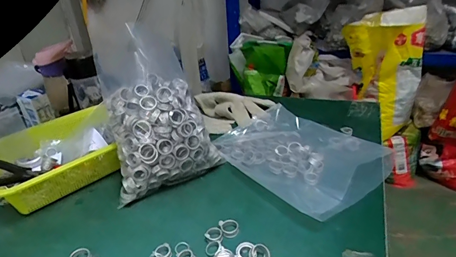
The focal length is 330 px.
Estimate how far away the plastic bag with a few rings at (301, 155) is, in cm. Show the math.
Endpoints: (228, 132), (373, 190)
Real size ≈ 28.6 cm
Size in the image = √((373 - 228)² + (190 - 132)²) = 156 px
Depth = focal length × real size / size in the image = 330 × 28.6 / 156 = 60.5 cm
